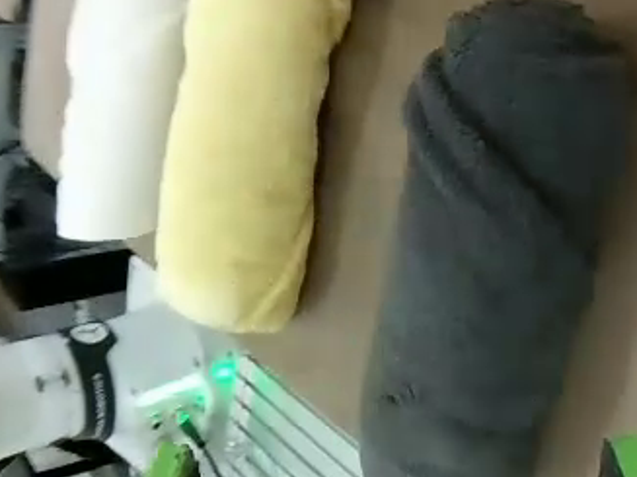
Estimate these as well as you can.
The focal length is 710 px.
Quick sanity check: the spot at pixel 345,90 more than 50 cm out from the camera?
No

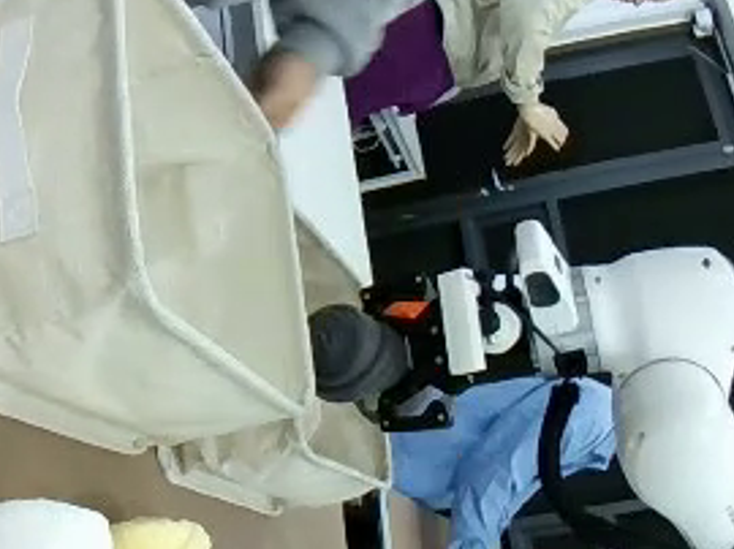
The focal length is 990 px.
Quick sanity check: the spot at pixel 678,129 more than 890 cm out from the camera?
No

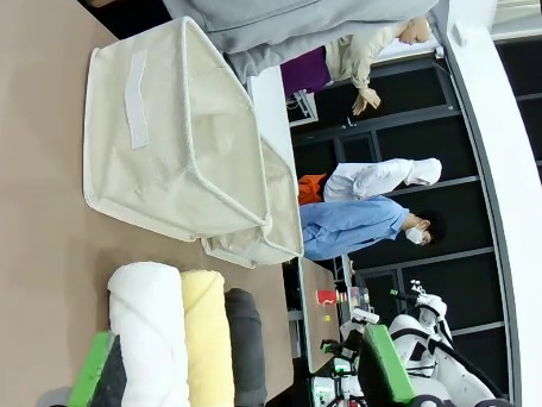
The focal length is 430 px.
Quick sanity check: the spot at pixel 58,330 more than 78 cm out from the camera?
No

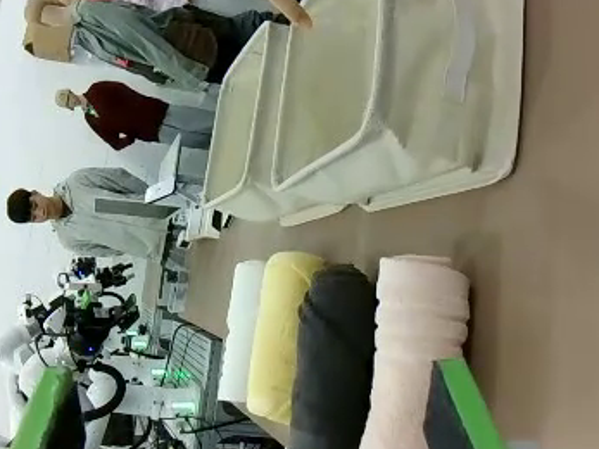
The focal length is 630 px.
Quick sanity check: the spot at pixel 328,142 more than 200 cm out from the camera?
No

